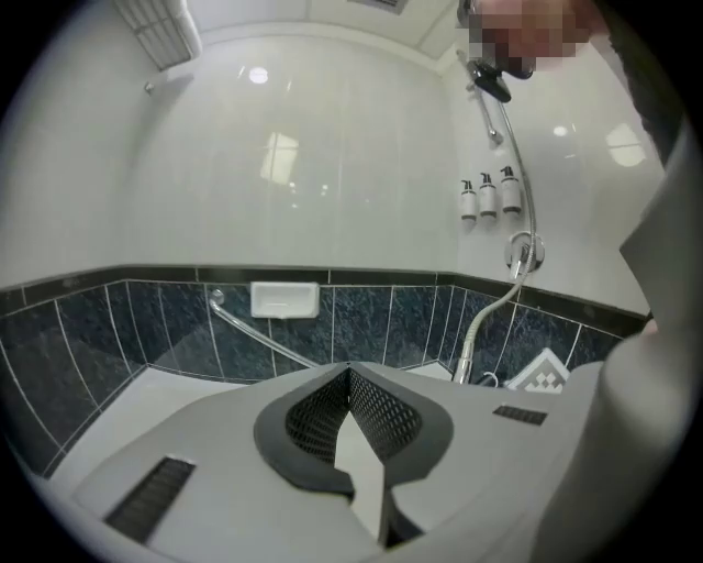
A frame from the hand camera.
Input: Please tell me the depth of the surface at [304, 381] as seen from the camera. I need it in cm.
Output: Roughly 8.2 centimetres.
Input: Please tell me the depth of the surface at [204, 240] as seen from the camera. I need it in cm.
Output: Roughly 45.4 centimetres.
Input: Please tell me the depth of the surface at [275, 233] as seen from the camera. I need it in cm.
Output: Roughly 50.9 centimetres.
